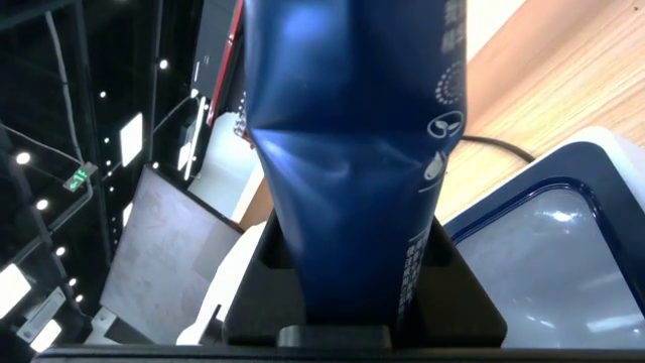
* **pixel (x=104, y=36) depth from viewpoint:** 2486 millimetres
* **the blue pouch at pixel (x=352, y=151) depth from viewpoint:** 51 millimetres
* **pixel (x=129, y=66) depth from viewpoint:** 2809 millimetres
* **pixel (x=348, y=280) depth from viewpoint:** 62 millimetres
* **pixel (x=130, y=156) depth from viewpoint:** 3259 millimetres
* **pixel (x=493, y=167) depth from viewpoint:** 250 millimetres
